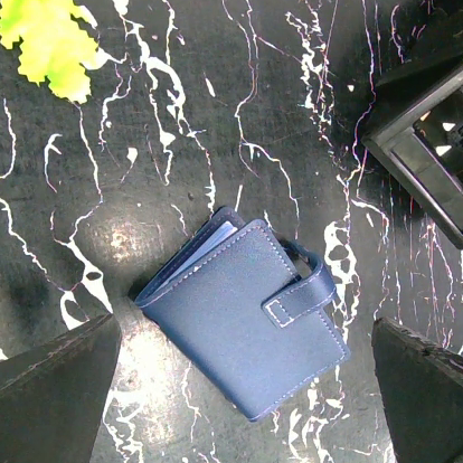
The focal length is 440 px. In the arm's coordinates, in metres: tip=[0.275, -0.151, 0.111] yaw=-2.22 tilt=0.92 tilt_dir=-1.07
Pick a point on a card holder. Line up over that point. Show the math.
Card holder: at (237, 306)
Going straight down, the gripper lands at: (165, 297)
Gap right in the image ~ 0.038 m
Gap up in the image ~ -0.005 m
Image right, in the arm's axes = (cos(yaw), sin(yaw)) = (cos(-2.22), sin(-2.22)) = (-0.605, -0.797)
Image up, in the arm's axes = (-sin(yaw), cos(yaw)) = (0.797, -0.605)
Move = gap right * image right + gap up * image up = 0.038 * (-0.605, -0.797) + (-0.005) * (0.797, -0.605) = (-0.027, -0.027) m
Goal = tip + move = (0.275, -0.151) + (-0.027, -0.027) = (0.248, -0.178) m
Length of the move = sqrt((-0.027)**2 + (-0.027)**2) = 0.038 m
Lined up before the move (within 0.02 m)? 0.038 >= 0.02, so no
